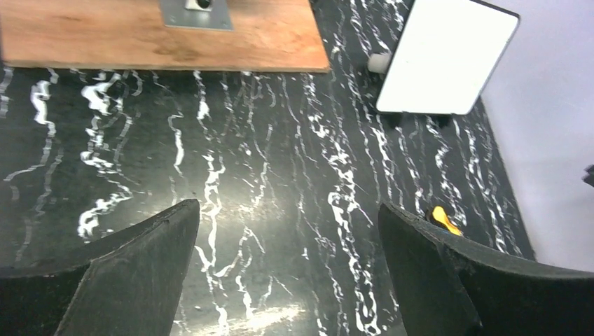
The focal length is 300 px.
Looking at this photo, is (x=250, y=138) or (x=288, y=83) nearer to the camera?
(x=250, y=138)

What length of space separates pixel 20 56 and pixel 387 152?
53.6 centimetres

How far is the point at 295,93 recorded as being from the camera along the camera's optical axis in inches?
19.68

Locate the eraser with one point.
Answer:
(445, 219)

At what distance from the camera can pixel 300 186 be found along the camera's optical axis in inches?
17.85

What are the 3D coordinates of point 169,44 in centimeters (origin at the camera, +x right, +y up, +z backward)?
(-16.6, 17.2, -40.8)

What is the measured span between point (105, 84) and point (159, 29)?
107mm

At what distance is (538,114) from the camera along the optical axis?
28.20 inches

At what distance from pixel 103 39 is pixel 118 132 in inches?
4.74

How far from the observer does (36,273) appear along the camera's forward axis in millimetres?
56

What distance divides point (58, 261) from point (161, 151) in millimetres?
322

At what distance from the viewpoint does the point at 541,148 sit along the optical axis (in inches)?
27.89

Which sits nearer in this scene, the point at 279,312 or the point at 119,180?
the point at 119,180

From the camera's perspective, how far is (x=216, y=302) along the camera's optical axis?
355mm

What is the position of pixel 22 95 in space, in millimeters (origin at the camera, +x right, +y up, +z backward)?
(-295, 83, -327)

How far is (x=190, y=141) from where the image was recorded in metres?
0.396

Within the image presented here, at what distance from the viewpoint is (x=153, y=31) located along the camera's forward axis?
0.403 metres

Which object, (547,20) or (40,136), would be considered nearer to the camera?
(40,136)
